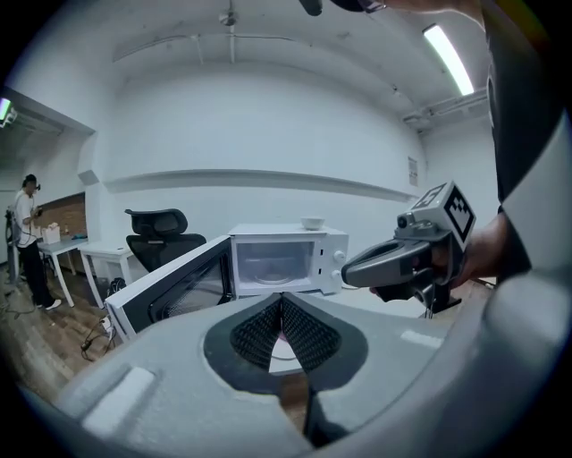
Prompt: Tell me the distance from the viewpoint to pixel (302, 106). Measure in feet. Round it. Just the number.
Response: 4

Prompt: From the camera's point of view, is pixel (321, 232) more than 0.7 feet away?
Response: Yes.

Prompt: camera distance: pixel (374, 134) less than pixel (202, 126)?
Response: No.

